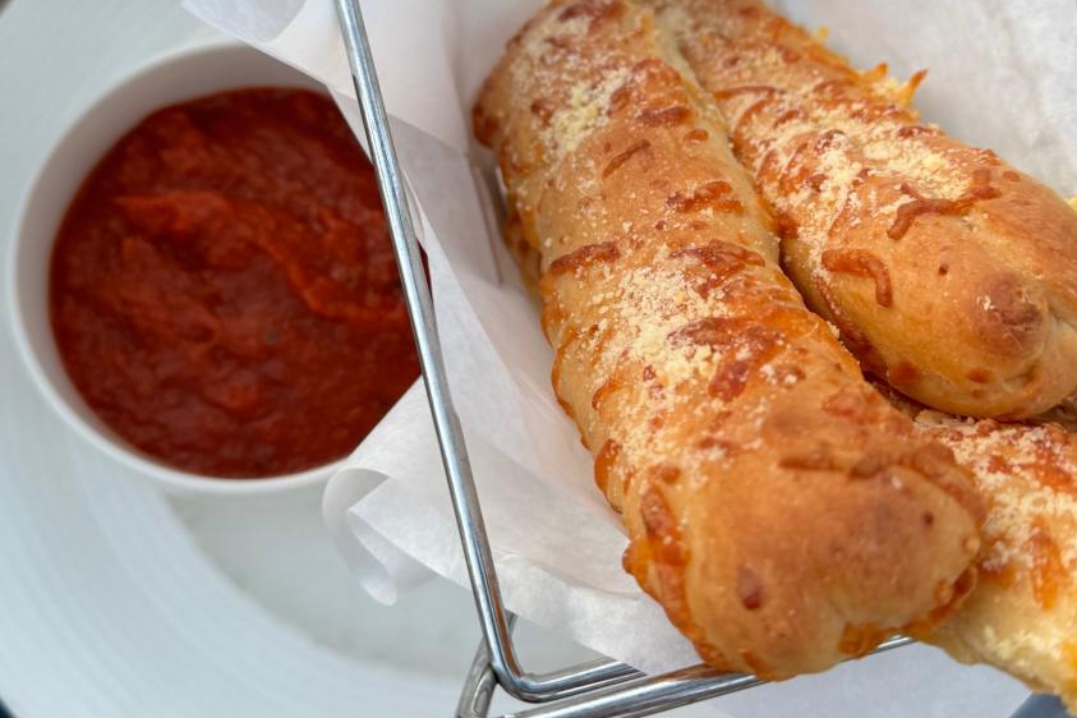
Of the two, the red dipping sauce seen at column 234, row 286 and the bread roll seen at column 712, row 363, which is closest to the camera? The bread roll
What does the bread roll seen at column 712, row 363 measure across in cm? No need to be exact. About 4 cm
Check whether the red dipping sauce seen at column 234, row 286 measures more than 6 cm from side to side. Yes
